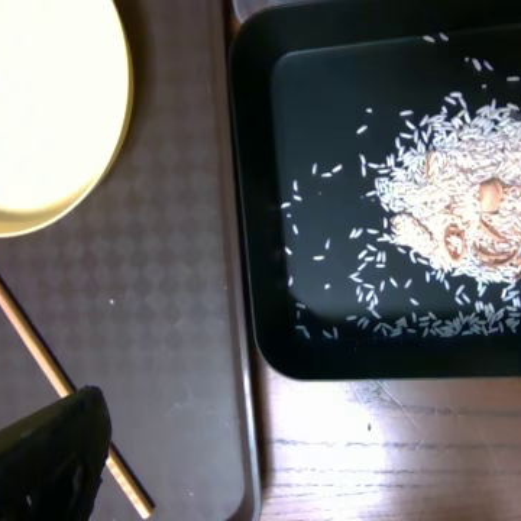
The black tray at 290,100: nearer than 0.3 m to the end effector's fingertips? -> yes
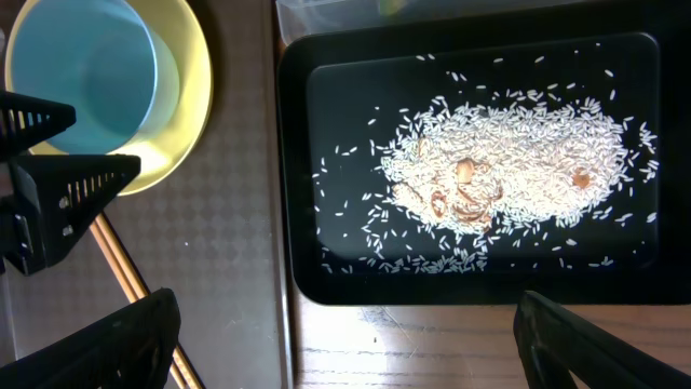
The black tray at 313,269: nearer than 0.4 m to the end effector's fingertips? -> yes
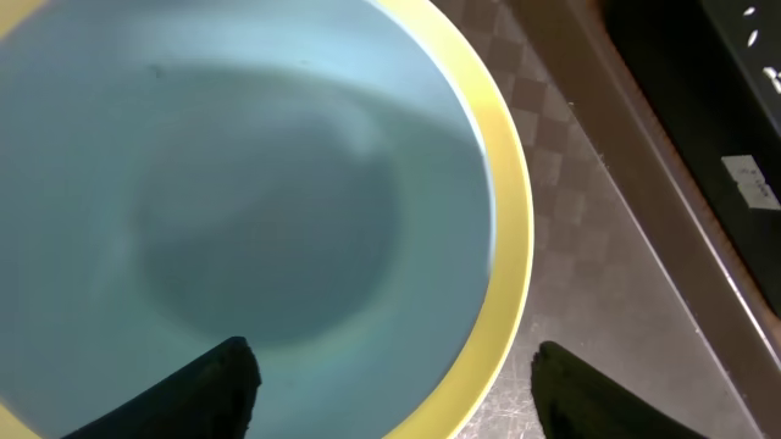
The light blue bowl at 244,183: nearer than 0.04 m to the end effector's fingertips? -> no
